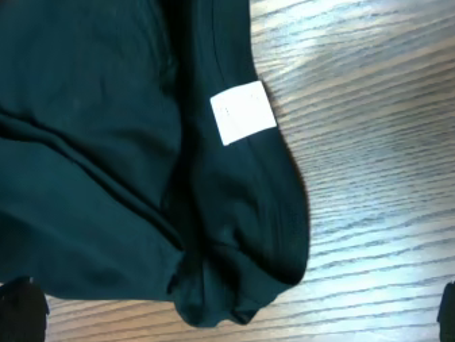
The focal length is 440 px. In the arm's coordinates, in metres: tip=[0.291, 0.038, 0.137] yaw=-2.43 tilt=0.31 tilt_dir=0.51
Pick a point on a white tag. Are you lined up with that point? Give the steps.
White tag: at (241, 103)
Going straight down, the gripper lands at: (327, 111)
Error right in the picture: about -0.045 m
Error up in the picture: about 0.003 m
Picture right, in the arm's axes = (cos(yaw), sin(yaw)) = (cos(-2.43), sin(-2.43)) = (-0.757, -0.653)
Picture up, in the arm's axes = (-sin(yaw), cos(yaw)) = (0.653, -0.757)
Move = error right * picture right + error up * picture up = -0.045 * (-0.757, -0.653) + 0.003 * (0.653, -0.757) = (0.036, 0.027) m
Target = tip + move = (0.291, 0.038) + (0.036, 0.027) = (0.327, 0.065) m
Length of the move = sqrt(0.036^2 + 0.027^2) = 0.045 m
Lined up (within 0.02 m)? 0.045 >= 0.02, so no
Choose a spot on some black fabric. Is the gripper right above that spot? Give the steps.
Black fabric: at (70, 70)
Going straight down, the gripper lands at: (327, 111)
Error right in the picture: about -0.135 m
Error up in the picture: about 0.018 m
Picture right, in the arm's axes = (cos(yaw), sin(yaw)) = (cos(-2.43), sin(-2.43)) = (-0.757, -0.653)
Picture up, in the arm's axes = (-sin(yaw), cos(yaw)) = (0.653, -0.757)
Move = error right * picture right + error up * picture up = -0.135 * (-0.757, -0.653) + 0.018 * (0.653, -0.757) = (0.114, 0.075) m
Target = tip + move = (0.291, 0.038) + (0.114, 0.075) = (0.405, 0.113) m
Length of the move = sqrt(0.114^2 + 0.075^2) = 0.136 m
Lined up (within 0.02 m)? 0.136 >= 0.02, so no
